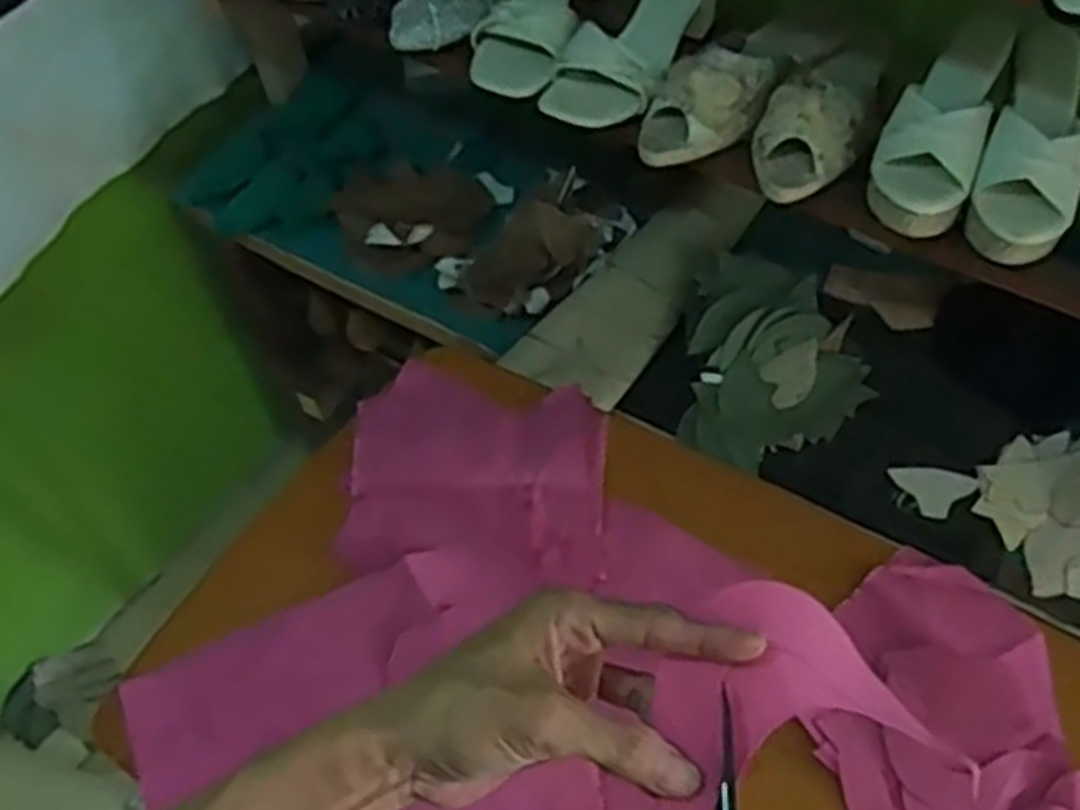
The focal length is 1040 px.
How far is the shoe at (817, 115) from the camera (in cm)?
93.1
